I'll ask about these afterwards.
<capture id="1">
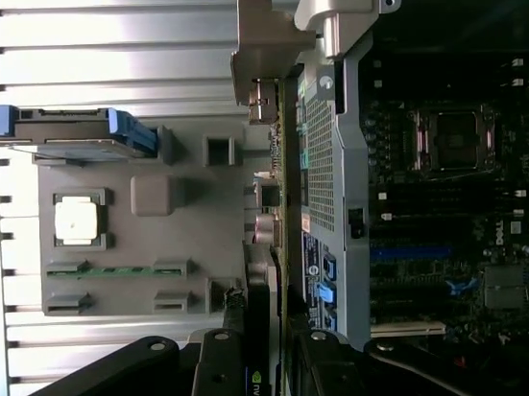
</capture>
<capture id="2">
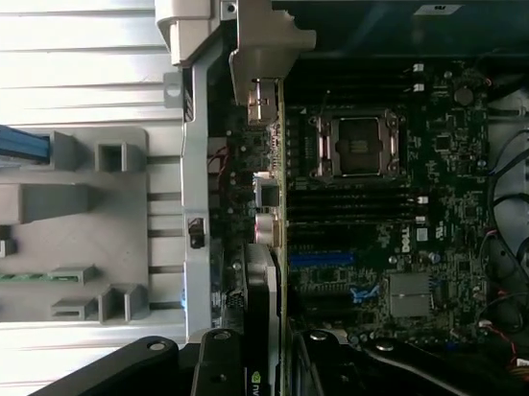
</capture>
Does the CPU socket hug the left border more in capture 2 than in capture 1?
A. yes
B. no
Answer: A.
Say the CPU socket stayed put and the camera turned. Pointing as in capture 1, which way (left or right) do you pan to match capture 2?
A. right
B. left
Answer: A.
